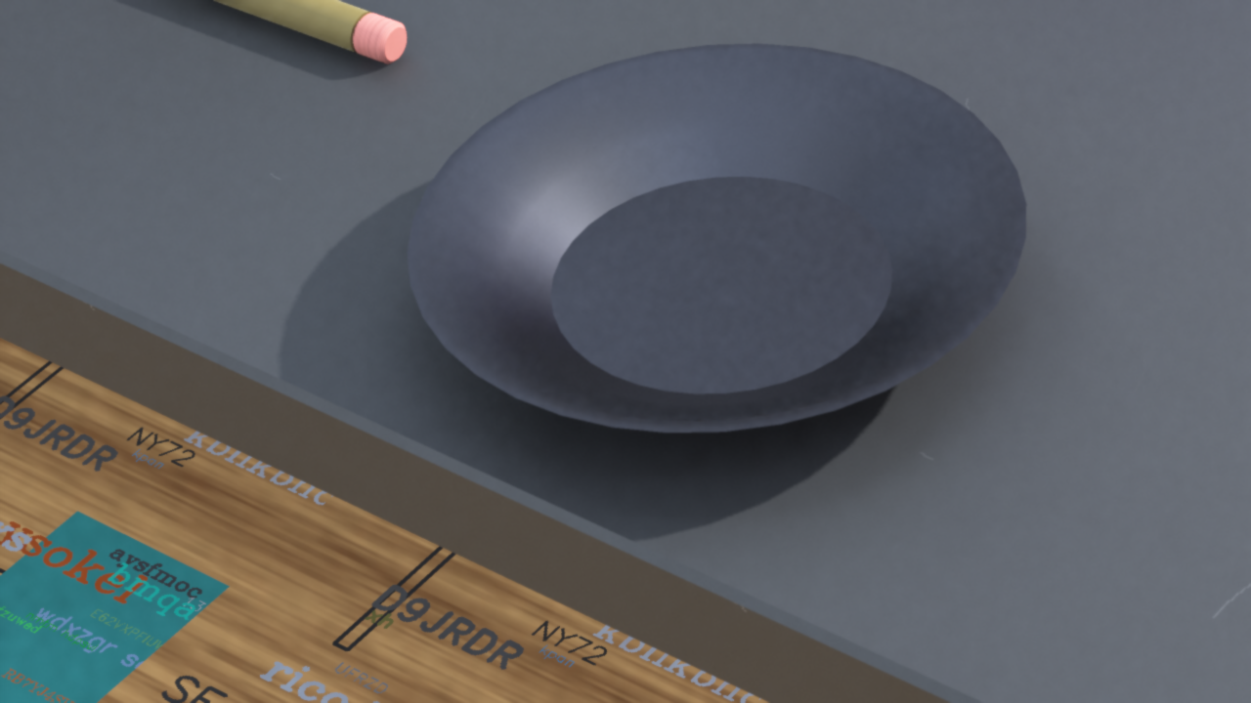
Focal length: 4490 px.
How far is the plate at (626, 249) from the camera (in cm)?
100.8
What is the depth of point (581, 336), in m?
1.013
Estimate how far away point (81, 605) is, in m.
1.941
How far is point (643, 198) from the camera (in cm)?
104.9
